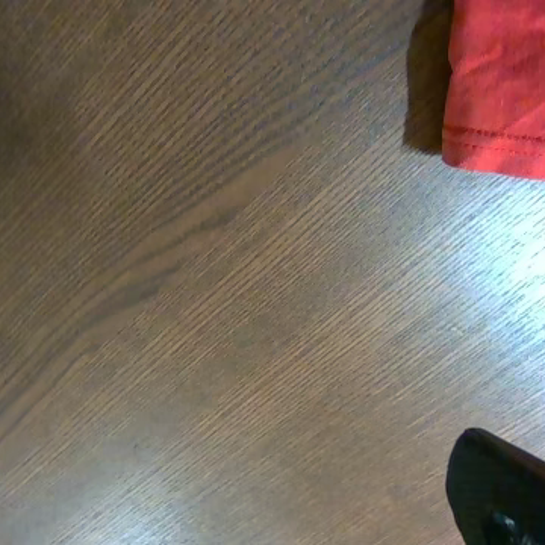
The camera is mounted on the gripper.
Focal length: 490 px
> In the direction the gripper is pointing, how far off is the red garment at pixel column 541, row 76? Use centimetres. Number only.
12.1
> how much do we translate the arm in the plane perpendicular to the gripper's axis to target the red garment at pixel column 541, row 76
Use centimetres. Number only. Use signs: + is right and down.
(11.7, -6.2)
